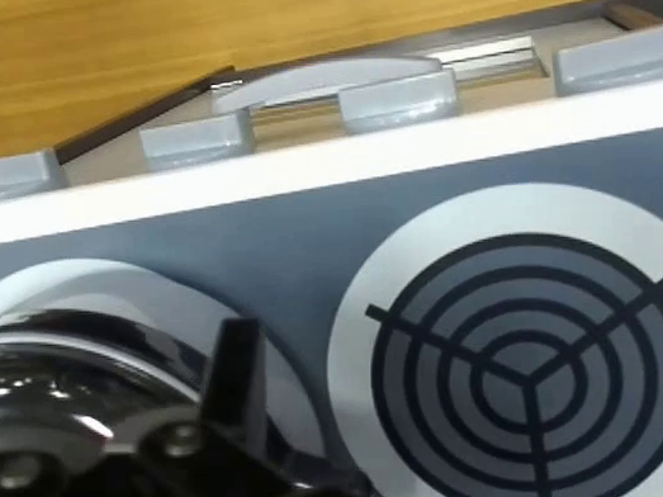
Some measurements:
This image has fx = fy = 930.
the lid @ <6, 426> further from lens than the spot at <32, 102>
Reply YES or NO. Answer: NO
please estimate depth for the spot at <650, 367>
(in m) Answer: 0.263 m
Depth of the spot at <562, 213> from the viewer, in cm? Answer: 25.1 cm
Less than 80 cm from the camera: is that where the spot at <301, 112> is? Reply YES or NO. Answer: YES
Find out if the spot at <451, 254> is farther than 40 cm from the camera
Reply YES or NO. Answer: NO
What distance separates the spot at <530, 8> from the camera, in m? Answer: 0.729 m
